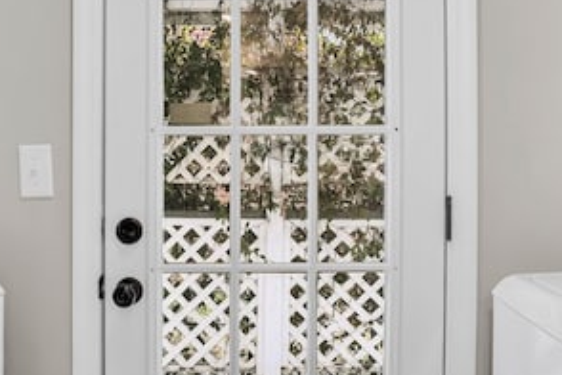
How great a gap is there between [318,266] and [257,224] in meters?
0.18

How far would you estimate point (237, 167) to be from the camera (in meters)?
1.55

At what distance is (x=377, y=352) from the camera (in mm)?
1571

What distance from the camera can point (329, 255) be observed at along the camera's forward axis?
61.6 inches

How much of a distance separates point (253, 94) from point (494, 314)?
727mm

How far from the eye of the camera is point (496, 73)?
1.53 metres

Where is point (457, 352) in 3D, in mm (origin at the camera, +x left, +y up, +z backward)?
(-412, -384, -1546)

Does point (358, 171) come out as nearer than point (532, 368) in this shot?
No

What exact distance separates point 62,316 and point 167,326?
0.81 ft

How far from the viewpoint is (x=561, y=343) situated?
109 cm

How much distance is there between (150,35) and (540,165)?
3.19 feet

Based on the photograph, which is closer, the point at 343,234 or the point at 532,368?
the point at 532,368

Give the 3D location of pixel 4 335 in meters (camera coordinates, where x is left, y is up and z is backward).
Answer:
(0.65, -0.35, -1.56)

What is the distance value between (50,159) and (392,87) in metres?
0.83

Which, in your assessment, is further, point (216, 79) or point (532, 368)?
point (216, 79)

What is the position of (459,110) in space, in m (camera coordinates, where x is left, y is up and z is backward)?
(-0.42, 0.18, -1.52)

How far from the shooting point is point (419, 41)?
153 centimetres

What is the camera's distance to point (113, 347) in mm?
1559

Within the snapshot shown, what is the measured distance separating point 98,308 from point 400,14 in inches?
39.2

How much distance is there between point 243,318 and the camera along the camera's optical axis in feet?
5.17

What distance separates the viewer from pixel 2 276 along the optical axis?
155cm
